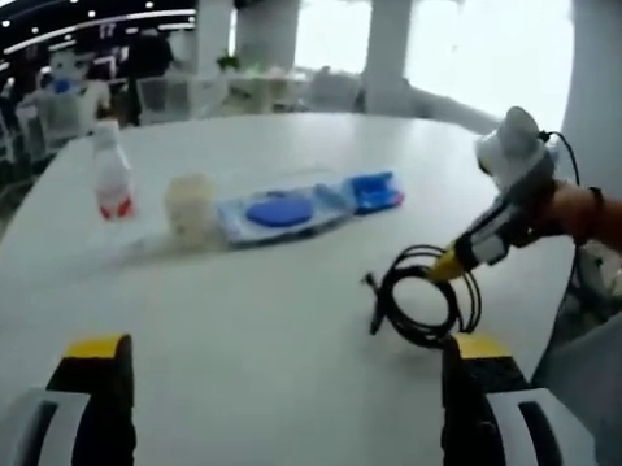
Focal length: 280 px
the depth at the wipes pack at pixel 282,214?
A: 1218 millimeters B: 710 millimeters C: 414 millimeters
C: 414 millimeters
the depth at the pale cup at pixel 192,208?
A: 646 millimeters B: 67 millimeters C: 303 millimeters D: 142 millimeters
C: 303 millimeters
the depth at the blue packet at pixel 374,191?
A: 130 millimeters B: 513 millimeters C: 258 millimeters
B: 513 millimeters
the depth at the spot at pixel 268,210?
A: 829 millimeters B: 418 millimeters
B: 418 millimeters
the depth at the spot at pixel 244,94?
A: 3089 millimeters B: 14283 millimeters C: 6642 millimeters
A: 3089 millimeters
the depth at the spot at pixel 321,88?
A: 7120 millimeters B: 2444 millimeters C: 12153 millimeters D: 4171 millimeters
B: 2444 millimeters
